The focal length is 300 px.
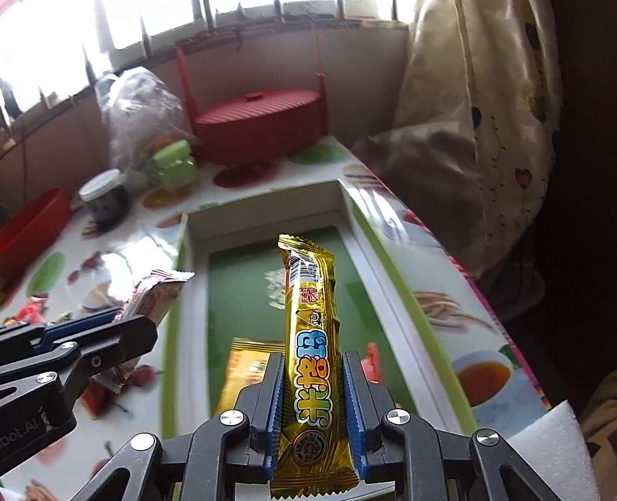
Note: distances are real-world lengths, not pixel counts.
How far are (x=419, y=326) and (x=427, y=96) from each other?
0.610 m

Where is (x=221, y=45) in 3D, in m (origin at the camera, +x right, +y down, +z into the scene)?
(-0.173, -0.422, 0.477)

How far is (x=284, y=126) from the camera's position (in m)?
0.404

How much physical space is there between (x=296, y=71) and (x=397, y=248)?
19.70 inches

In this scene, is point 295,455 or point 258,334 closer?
point 295,455

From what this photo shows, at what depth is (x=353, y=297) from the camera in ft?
0.676

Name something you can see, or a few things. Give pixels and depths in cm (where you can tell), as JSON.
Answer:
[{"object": "long gold snack bar", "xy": [312, 332], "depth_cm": 11.3}, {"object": "red bowl", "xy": [30, 231]}, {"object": "small gold packet", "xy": [247, 373], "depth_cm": 15.2}]

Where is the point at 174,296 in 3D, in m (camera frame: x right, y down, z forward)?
(-0.070, 0.023, 0.142)

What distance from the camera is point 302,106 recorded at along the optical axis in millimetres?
405

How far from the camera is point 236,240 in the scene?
270mm

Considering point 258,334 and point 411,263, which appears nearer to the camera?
point 258,334

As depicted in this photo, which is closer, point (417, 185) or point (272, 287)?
point (272, 287)

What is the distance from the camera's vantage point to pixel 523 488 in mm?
38

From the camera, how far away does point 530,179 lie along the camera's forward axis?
1.451ft

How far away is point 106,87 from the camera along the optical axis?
0.363 meters

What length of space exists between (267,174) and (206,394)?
0.297 m

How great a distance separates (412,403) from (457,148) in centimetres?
50.9

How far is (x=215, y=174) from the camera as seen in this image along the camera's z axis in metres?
0.415
